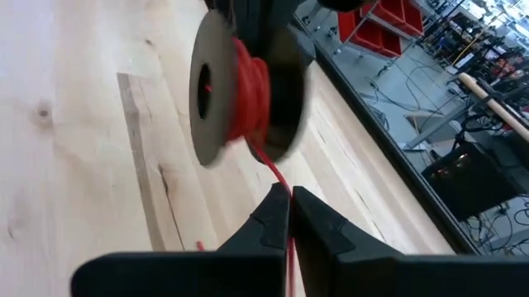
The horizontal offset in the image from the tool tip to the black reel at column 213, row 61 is 33 mm left.
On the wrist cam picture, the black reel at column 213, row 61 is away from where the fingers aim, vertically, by 51 mm up.
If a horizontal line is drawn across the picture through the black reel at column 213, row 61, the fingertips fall below it.
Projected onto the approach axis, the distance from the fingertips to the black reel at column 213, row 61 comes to 25 mm.
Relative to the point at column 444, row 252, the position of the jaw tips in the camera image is higher.
